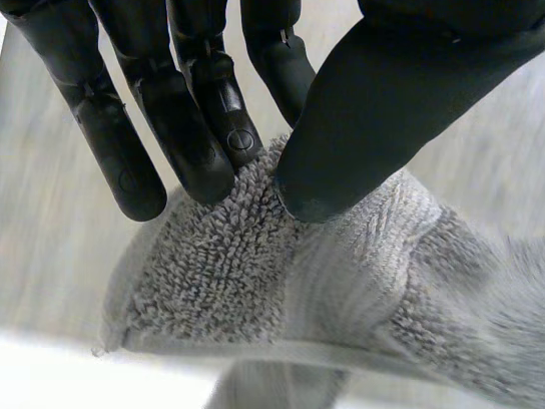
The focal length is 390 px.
**Question:** What is the depth value of the spot at x=22, y=349 (inches)?
**Answer:** 20.4 inches

**Question:** For this image, determine the depth of the spot at x=50, y=128. [inches]
**Answer:** 21.3 inches

**Question:** How far away from the viewer does the spot at x=323, y=39 sit (inches)?
**Answer:** 23.4 inches

**Question:** Depth estimate for the spot at x=56, y=285, please. [inches]
**Answer:** 22.3 inches

